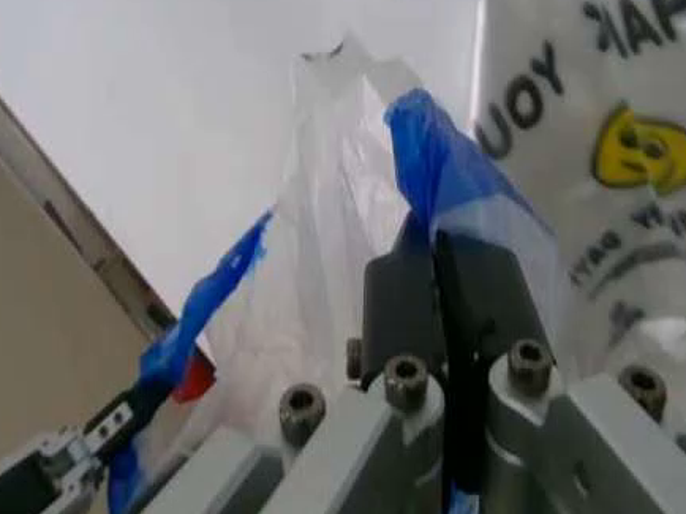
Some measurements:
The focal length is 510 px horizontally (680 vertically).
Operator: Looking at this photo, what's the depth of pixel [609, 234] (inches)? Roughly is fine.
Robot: I'd say 18 in.
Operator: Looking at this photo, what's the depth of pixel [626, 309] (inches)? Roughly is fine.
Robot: I'd say 19 in.
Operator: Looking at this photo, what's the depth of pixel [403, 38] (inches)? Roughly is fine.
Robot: I'd say 18 in.
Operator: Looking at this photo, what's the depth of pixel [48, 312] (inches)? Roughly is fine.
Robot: I'd say 83 in.
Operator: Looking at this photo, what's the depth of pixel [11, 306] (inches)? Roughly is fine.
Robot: I'd say 79 in.
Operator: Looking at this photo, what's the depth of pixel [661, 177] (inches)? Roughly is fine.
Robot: I'd say 15 in.
